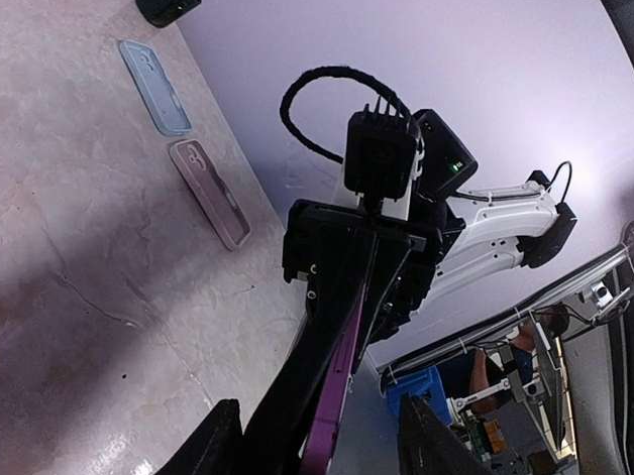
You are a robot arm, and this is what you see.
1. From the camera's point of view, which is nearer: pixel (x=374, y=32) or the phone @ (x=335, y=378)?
That would be the phone @ (x=335, y=378).
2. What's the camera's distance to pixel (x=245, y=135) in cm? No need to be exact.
About 72 cm from the camera.
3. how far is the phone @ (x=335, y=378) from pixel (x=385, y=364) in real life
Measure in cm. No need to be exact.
approx 75 cm
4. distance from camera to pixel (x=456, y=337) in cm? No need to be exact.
Pixel (x=456, y=337) sits about 75 cm away.
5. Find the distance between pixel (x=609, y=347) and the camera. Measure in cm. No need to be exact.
Looks like 328 cm.
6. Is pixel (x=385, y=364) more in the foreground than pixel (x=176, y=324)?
Nope.
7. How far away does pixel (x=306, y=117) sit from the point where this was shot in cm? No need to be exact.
Around 69 cm.
